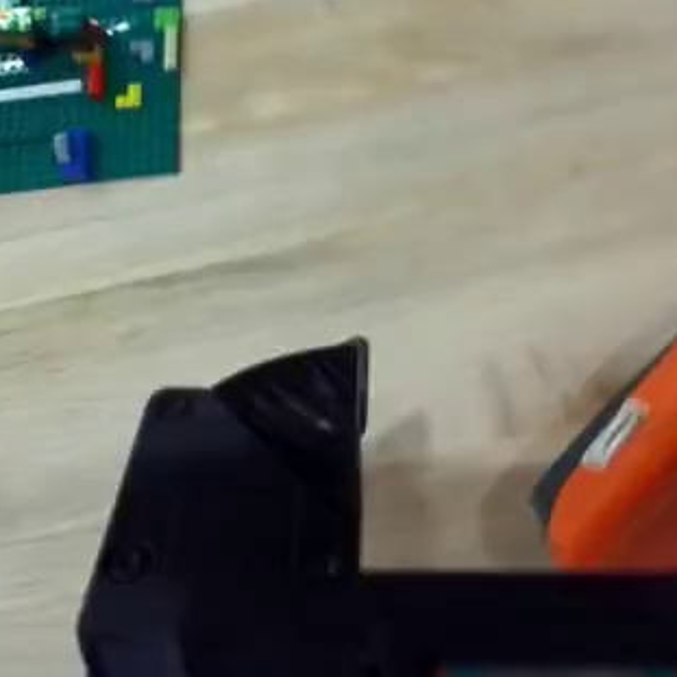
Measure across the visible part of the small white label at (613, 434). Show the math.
Physical size ≈ 4.0 cm
Edges: (588, 467), (640, 402)
Size in pixels = √((640 − 588)² + (467 − 402)²) = 83 px
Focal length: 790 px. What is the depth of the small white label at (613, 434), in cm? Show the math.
Depth = focal length × physical size ÷ size in pixels = 790 × 4.0 ÷ 83 = 38.1 cm
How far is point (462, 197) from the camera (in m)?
0.473
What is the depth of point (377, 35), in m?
0.513
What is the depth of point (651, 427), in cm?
34.0
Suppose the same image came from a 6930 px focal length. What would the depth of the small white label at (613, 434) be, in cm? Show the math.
Depth = focal length × physical size ÷ size in pixels = 6930 × 4.0 ÷ 83 = 334.0 cm
